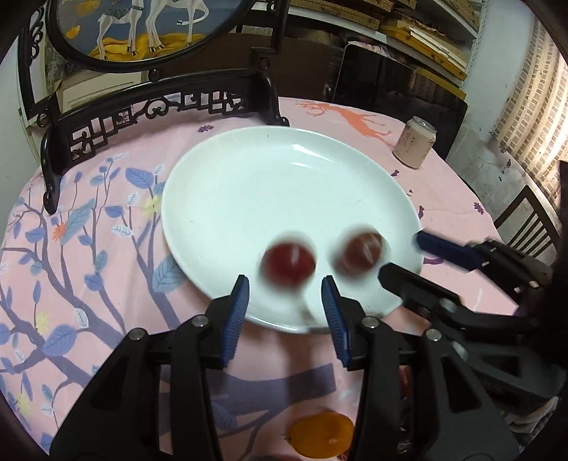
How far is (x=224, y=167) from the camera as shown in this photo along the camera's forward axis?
233mm

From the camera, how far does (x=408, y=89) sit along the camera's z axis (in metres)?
0.875

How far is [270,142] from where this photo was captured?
271 millimetres

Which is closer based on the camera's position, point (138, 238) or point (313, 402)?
point (313, 402)

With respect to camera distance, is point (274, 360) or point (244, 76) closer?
point (274, 360)

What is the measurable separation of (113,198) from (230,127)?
0.677 feet

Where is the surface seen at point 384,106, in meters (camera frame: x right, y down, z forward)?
(0.536, -0.636, 0.953)

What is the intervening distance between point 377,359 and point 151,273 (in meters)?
0.166

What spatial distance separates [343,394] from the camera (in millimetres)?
120

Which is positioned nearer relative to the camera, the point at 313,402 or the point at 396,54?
the point at 313,402

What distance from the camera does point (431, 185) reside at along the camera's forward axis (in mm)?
329

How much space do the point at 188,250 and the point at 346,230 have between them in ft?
0.489

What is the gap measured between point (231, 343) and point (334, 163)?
253 mm

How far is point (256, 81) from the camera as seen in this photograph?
0.994 ft

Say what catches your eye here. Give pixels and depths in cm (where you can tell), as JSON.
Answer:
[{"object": "orange fruit", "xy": [321, 436]}, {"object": "dark carved stand", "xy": [160, 106], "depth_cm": 25.1}, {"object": "white plate", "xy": [249, 184], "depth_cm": 23.3}, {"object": "pale can", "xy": [414, 142], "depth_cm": 32.4}]

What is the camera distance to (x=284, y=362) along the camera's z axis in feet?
0.433

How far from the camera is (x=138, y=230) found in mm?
172

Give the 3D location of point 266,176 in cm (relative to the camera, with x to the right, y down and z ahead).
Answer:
(-2.0, -5.6, 24.7)
